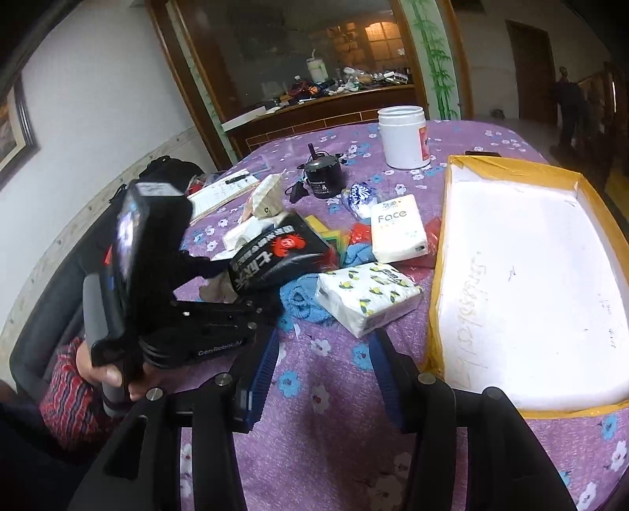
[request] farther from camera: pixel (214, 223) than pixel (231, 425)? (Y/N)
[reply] Y
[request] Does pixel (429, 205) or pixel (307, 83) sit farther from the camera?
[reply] The farther one is pixel (307, 83).
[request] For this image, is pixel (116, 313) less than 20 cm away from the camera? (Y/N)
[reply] Y
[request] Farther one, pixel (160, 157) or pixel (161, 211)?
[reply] It's pixel (160, 157).
